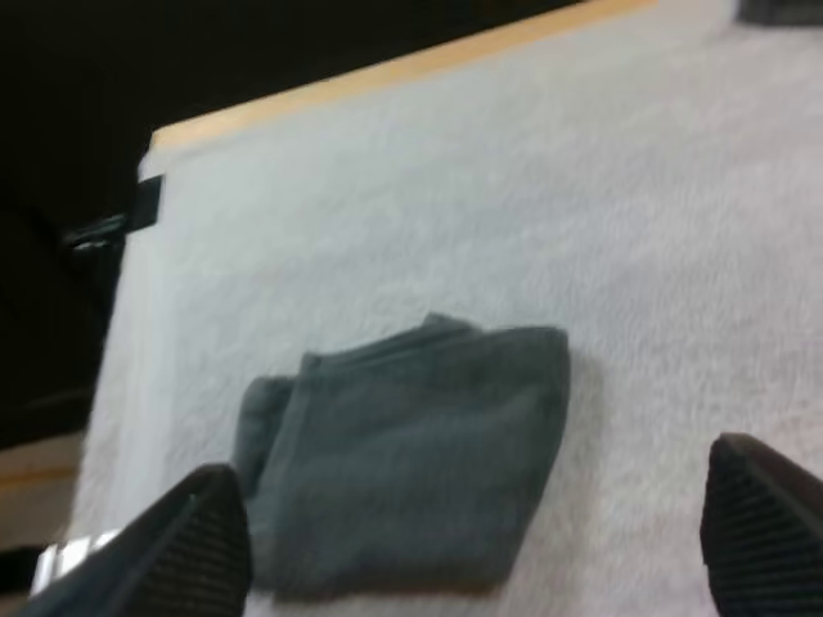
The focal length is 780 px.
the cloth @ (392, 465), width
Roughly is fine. 18 centimeters.
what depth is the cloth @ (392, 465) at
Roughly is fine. 41 centimeters.
